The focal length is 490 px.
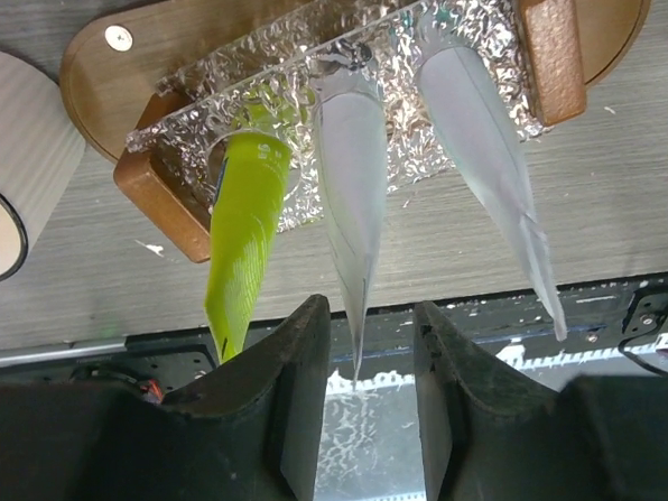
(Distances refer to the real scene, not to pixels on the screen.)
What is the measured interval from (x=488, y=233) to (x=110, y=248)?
290 millimetres

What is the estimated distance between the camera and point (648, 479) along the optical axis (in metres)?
0.028

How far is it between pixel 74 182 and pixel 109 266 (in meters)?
0.080

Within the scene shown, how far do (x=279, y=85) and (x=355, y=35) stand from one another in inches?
1.40

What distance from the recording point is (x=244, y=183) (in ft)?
0.615

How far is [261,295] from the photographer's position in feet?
1.379

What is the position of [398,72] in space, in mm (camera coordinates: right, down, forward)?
(26, -70, 189)

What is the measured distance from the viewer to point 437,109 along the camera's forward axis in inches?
6.75

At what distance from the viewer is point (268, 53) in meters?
0.235

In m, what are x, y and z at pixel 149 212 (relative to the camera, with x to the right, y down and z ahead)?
(-0.079, -0.017, 0.218)

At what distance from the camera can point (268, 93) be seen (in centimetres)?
19.6

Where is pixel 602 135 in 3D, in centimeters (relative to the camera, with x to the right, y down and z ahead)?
(18.6, -8.0, 31.8)

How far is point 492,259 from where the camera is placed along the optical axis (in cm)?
40.0

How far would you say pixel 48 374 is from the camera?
46.9 centimetres

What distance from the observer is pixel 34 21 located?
263 millimetres

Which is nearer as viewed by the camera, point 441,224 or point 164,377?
point 441,224

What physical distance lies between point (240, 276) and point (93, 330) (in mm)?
345

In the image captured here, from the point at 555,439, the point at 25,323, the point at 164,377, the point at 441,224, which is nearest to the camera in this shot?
the point at 555,439

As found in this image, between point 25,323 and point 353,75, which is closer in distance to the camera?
point 353,75

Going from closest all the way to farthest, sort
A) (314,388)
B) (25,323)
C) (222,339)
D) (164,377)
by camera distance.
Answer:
(314,388), (222,339), (25,323), (164,377)

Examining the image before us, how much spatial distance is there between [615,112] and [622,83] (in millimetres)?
21

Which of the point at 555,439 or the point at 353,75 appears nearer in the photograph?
the point at 555,439

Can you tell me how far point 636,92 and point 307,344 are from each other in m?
0.304
